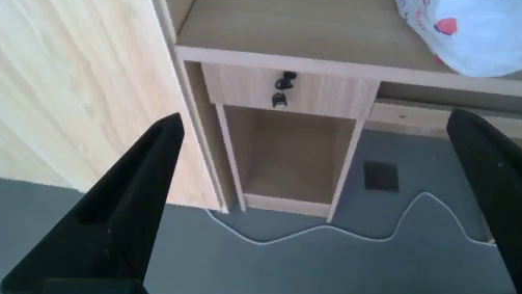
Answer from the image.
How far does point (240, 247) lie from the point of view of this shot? Looks like 41.3 inches.
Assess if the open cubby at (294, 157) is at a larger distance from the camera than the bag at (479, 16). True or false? true
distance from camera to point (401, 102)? Maybe 22.5 inches.
